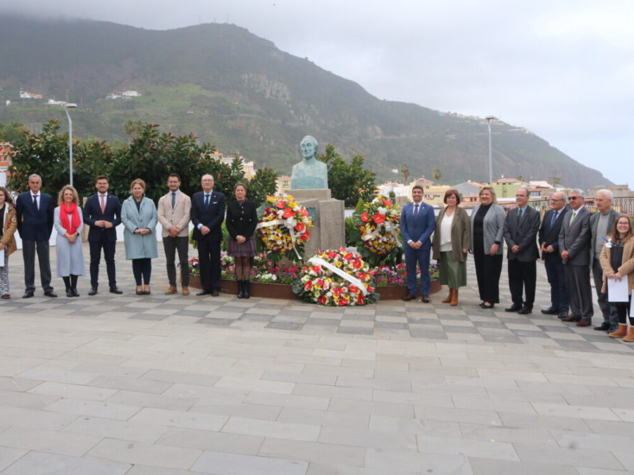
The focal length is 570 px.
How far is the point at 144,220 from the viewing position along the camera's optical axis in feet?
27.9

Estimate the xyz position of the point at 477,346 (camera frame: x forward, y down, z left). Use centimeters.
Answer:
(584, 111, -163)

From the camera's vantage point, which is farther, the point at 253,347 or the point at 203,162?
the point at 203,162

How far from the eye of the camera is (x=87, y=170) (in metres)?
22.5

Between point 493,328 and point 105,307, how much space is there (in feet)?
16.2

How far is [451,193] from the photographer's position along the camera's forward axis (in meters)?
8.02

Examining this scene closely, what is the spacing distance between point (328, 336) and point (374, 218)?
3.36m

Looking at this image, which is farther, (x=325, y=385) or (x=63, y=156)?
(x=63, y=156)

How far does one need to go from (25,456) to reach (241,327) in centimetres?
347

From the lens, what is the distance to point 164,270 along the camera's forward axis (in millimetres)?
11769

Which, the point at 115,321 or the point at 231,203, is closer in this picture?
the point at 115,321

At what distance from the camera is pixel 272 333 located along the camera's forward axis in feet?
20.1

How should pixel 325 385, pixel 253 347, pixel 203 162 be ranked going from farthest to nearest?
pixel 203 162
pixel 253 347
pixel 325 385

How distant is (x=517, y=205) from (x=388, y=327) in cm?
280

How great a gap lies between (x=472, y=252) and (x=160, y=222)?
4664 mm

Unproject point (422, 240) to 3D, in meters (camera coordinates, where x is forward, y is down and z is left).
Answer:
(8.04, 0.04, -1.48)

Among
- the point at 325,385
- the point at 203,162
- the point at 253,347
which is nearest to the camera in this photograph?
the point at 325,385

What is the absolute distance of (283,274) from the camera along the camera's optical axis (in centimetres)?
871

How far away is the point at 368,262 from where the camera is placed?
31.1 feet

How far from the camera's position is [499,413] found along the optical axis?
389 centimetres

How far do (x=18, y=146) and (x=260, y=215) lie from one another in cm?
1632

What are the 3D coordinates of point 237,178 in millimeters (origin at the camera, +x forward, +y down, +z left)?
(21584, -2264, 3063)

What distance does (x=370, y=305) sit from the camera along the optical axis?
8.12 m
